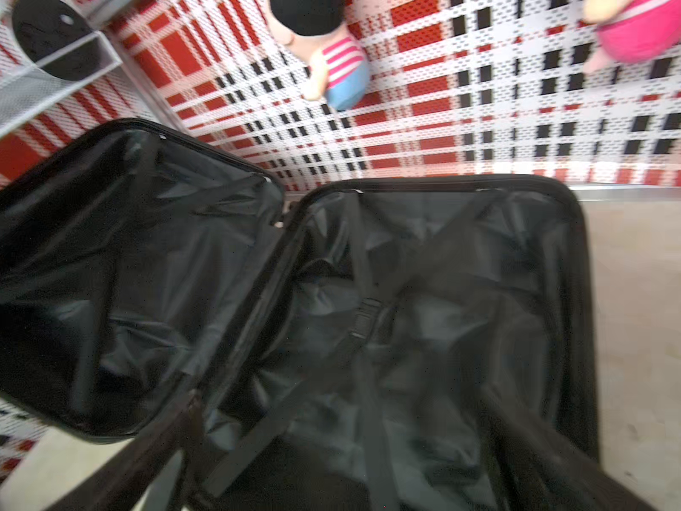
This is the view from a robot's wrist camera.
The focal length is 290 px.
Do you think the spot at (x=221, y=161) or the spot at (x=542, y=190) is closer to the camera? spot at (x=542, y=190)
Estimate the camera's range to the spot at (x=653, y=230). (in centimeters) Number only. 38.1
I need to know if the spot at (x=242, y=150) is closer than 100 cm to the camera. (Y/N) Y
Based on this photo, what's the distance between the spot at (x=626, y=193) and the spot at (x=542, y=190), in centimeters? Number only. 19.5
What's the camera's distance to the spot at (x=626, y=193), in centimeters? Number only. 42.9
Taking the spot at (x=149, y=451) as the reference, how far behind it is the spot at (x=530, y=150) in depth, in centimeters? Number only. 38.8
Find the distance between the spot at (x=221, y=161) and the spot at (x=149, y=451). (in centimeters) Number only. 57.1
Find the distance between the spot at (x=242, y=150) and the spot at (x=653, y=230). (in centimeters) Number only. 77.4
